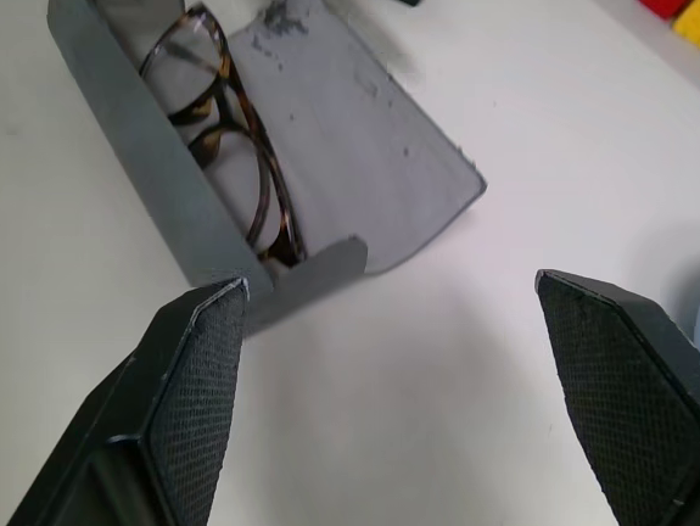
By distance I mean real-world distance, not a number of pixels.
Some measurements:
**Question:** Judging from the image, how far is the point at (178, 162) from the point at (89, 117)?
**Answer:** 2.6 inches

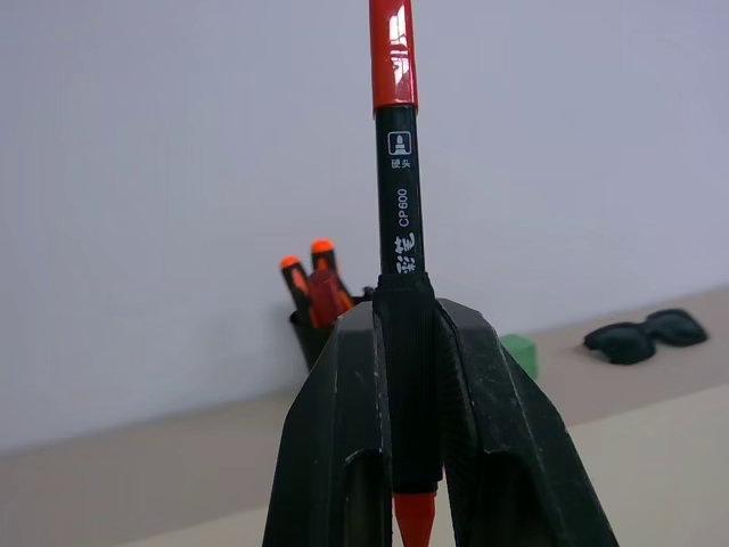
**Question:** Judging from the image, how far is the marker at pixel (398, 171) from the point at (533, 425)?
**Answer:** 2.3 inches

